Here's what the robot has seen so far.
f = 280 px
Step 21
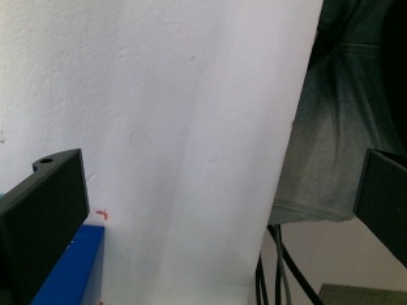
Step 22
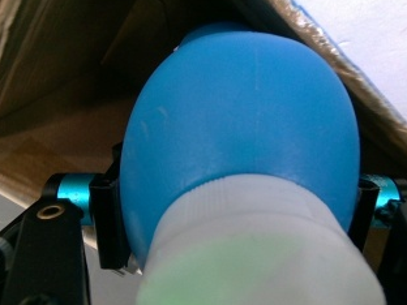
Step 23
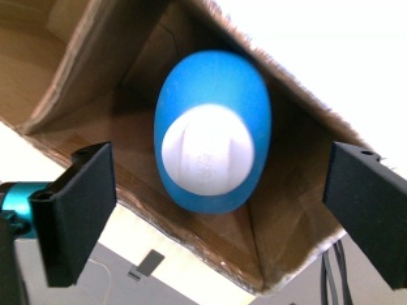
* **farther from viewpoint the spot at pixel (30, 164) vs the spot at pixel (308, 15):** spot at pixel (30, 164)
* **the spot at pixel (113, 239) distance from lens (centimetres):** 37.1
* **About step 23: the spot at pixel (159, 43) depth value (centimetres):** 27.0
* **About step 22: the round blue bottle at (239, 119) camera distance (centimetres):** 7.9
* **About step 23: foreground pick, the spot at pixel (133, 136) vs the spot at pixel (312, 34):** spot at pixel (133, 136)
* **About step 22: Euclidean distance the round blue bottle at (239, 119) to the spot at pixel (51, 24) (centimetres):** 7.5
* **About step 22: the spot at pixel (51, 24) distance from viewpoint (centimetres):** 9.8
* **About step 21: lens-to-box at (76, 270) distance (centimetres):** 18.4
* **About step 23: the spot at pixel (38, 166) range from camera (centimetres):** 33.6
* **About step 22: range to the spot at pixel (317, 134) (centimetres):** 8.2
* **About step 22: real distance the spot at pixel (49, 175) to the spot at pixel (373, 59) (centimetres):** 24.8
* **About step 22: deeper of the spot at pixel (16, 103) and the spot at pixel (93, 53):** spot at pixel (93, 53)
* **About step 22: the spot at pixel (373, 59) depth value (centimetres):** 23.1
